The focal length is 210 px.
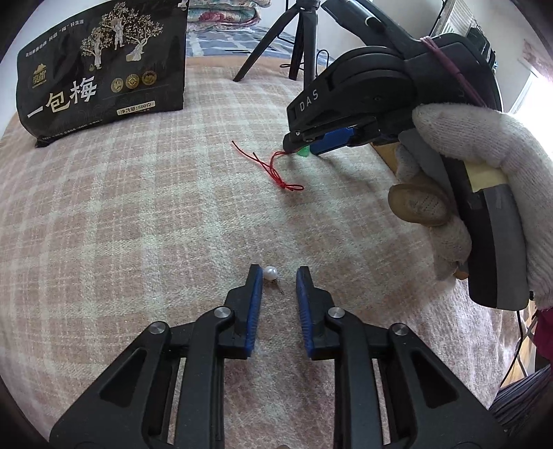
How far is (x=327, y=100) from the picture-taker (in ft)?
0.305

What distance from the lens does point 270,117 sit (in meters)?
0.228

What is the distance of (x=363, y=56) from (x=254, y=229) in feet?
0.398

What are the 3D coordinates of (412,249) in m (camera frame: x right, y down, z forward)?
(0.126, 0.029, 0.168)

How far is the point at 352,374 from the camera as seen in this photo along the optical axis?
4.4cm

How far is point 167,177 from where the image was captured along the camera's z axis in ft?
0.492

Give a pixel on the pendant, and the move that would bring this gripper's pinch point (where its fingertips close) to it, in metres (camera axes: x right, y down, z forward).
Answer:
[303, 153], offset (0.026, -0.098, 0.072)

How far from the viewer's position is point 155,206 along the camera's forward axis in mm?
134

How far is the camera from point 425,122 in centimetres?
6.2

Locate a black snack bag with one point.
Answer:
[100, 66]

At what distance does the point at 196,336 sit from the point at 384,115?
0.447ft

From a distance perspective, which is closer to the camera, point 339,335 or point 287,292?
point 339,335

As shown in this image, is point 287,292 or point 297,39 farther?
point 297,39

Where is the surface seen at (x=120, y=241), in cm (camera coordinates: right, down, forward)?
(-10.4, 1.6, 11.3)

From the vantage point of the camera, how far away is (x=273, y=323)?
11.1 centimetres

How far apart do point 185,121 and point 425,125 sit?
0.214m

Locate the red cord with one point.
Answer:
(272, 169)

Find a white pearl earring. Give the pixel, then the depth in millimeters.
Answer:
(270,274), 124 millimeters

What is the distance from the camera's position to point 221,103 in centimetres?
22.8

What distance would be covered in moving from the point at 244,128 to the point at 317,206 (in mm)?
112

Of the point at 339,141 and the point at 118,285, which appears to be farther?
the point at 339,141
